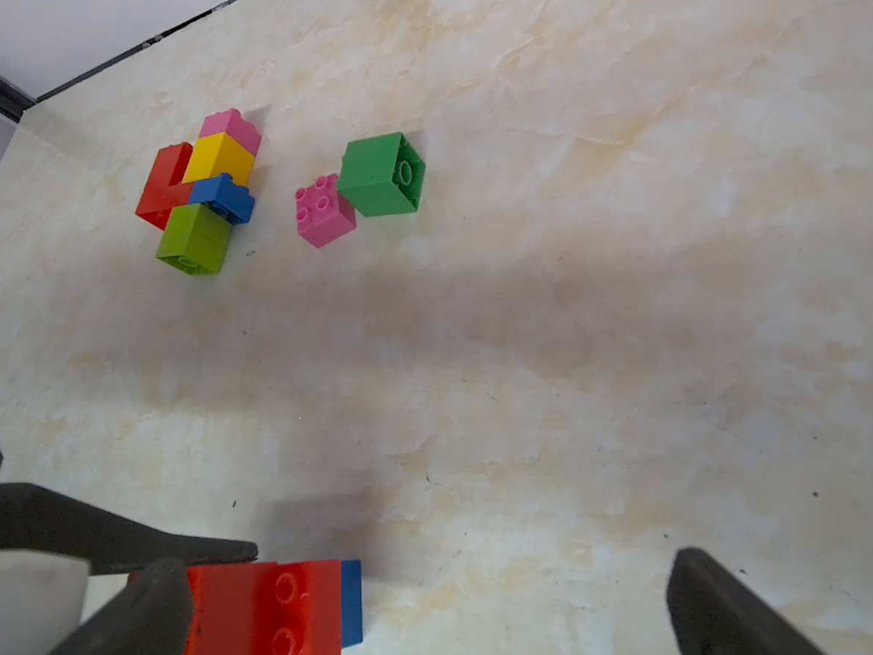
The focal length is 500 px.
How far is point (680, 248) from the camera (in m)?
0.223
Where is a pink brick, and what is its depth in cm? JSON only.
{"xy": [326, 215], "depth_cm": 31.0}
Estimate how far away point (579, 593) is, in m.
0.193
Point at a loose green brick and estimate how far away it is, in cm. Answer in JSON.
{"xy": [382, 174], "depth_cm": 28.2}
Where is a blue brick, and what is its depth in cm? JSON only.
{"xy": [348, 601], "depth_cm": 21.4}
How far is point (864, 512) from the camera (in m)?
0.164
